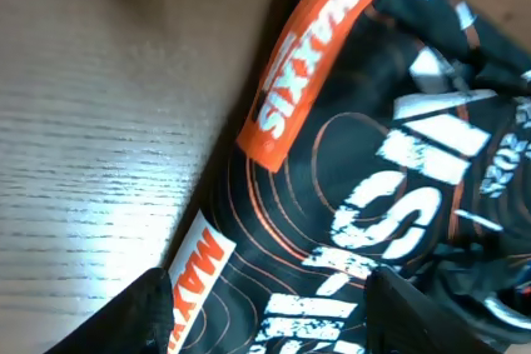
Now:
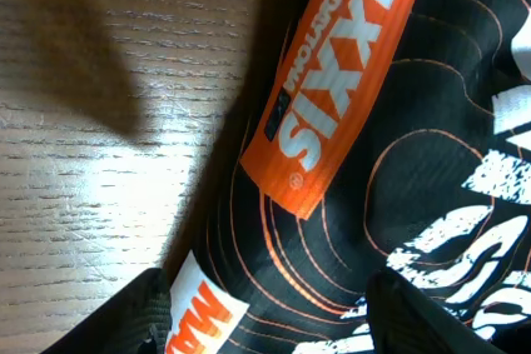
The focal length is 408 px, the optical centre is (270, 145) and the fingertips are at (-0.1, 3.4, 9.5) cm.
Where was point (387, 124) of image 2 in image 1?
[325, 109]
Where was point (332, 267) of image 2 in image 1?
[296, 216]
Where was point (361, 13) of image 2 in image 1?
[309, 44]
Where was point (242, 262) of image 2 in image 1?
[233, 209]
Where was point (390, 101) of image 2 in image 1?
[327, 95]
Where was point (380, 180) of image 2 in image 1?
[321, 145]
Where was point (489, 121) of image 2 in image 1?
[392, 112]
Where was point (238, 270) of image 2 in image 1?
[230, 216]
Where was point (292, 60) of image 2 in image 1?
[267, 72]
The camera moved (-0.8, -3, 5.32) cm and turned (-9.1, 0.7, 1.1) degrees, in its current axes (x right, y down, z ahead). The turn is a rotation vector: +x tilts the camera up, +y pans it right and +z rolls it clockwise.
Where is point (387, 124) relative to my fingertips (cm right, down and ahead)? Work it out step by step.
In image 1: (325, 109)
Lens distortion: small
With the camera's turn undone = (325, 109) rotated by (9.1, -0.7, -1.1) degrees = (320, 41)
Parallax in y = 41 − 124 = -83 px
Pixels from centre = 41 − 145 = -104 px
Depth = (focal length × move down − pixels from centre × move ahead) ÷ parallax = (408 × (-3) − (-104) × 5.32) ÷ (-83) = (-1224 − (-553.28)) ÷ (-83) = -670.72 ÷ (-83) = 8.1 cm
Right of the camera = (x − centre x) × depth ÷ focal length = (387 − 270) × 8.1 ÷ 408 = 2.3 cm
Down from the camera = (y − centre y) × depth ÷ focal length = (124 − 145) × 8.1 ÷ 408 = -0.4 cm
Offset = (right, down, depth) − fingertips = (2.3, -0.4, 8.1) − (-0.1, 3.4, 9.5) = (2.4, -3.8, -1.4) cm
Would closing now pinch that exact spot? no
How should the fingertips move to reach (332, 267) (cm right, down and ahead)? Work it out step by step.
In image 1: (296, 216)
Lens distortion: small
With the camera's turn undone = (296, 216) rotated by (9.1, -0.7, -1.1) degrees = (291, 150)
Parallax in y = 150 − 267 = -117 px
Pixels from centre = 150 − 145 = 5 px
Depth = (focal length × move down − pixels from centre × move ahead) ÷ parallax = (408 × (-3) − 5 × 5.32) ÷ (-117) = (-1224 − 26.6) ÷ (-117) = -1250.6 ÷ (-117) = 10.7 cm
Right of the camera = (x − centre x) × depth ÷ focal length = (332 − 270) × 10.7 ÷ 408 = 1.6 cm
Down from the camera = (y − centre y) × depth ÷ focal length = (267 − 145) × 10.7 ÷ 408 = 3.2 cm
Offset = (right, down, depth) − fingertips = (1.6, 3.2, 10.7) − (-0.1, 3.4, 9.5) = (1.7, -0.2, 1.2) cm
Would closing now pinch that exact spot? maybe
